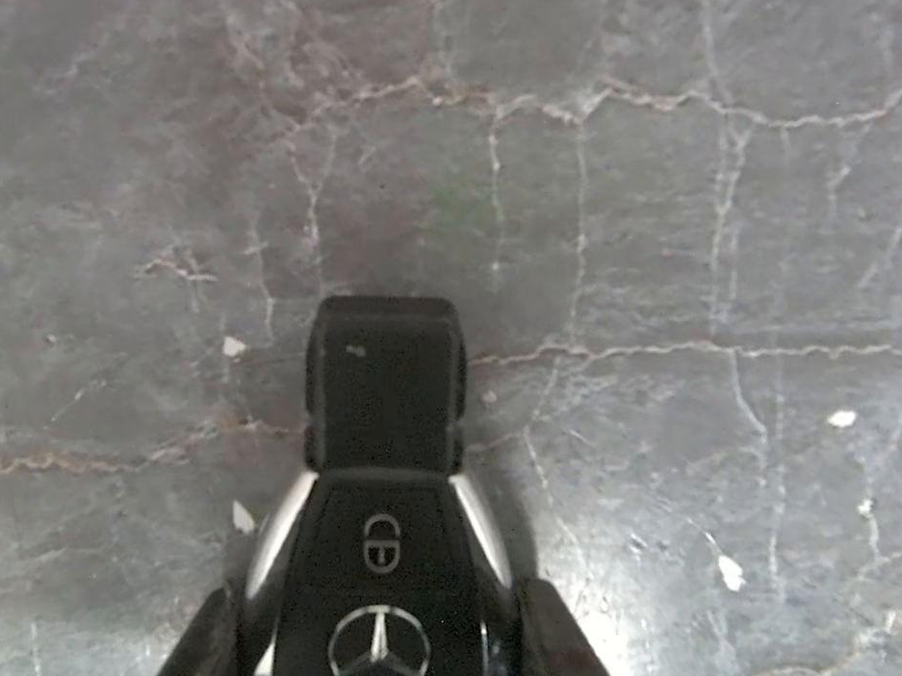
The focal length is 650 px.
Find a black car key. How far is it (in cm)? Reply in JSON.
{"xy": [378, 643], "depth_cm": 8.0}
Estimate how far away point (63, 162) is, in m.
0.084
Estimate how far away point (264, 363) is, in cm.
8.8
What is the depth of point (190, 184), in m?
0.085
